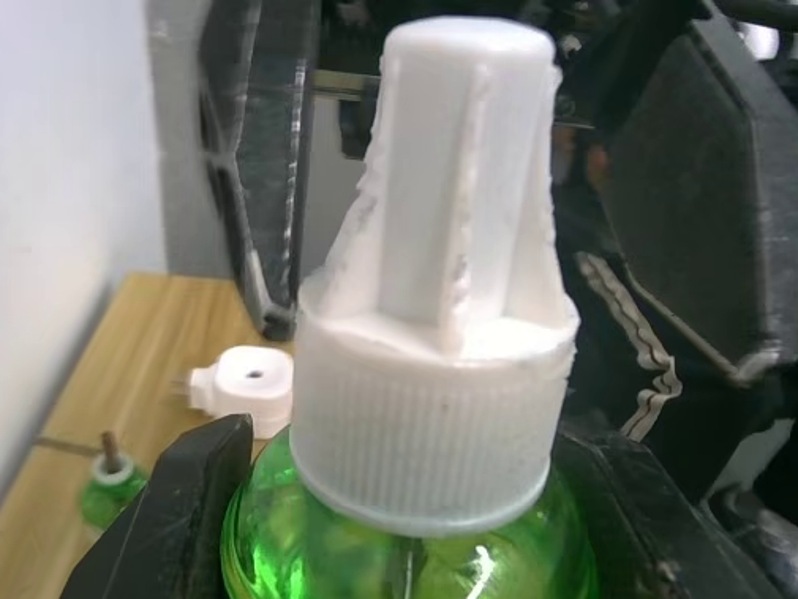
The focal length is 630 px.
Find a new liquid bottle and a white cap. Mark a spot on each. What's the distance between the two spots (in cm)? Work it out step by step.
New liquid bottle: at (410, 565), depth: about 6.2 cm
White cap: at (438, 327), depth: about 5.6 cm
Gap in the image plane: about 2.3 cm
Depth gap = 6.2 - 5.6 = 0.6 cm
Straight-line distance = sqrt(gap in the image plane^2 + depth gap^2) = sqrt(2.3^2 + 0.6^2) = 2.4 cm
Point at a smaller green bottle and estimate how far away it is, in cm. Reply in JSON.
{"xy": [125, 474], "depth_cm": 34.6}
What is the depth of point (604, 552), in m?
0.068
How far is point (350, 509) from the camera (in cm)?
6.2
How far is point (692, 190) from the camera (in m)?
0.084
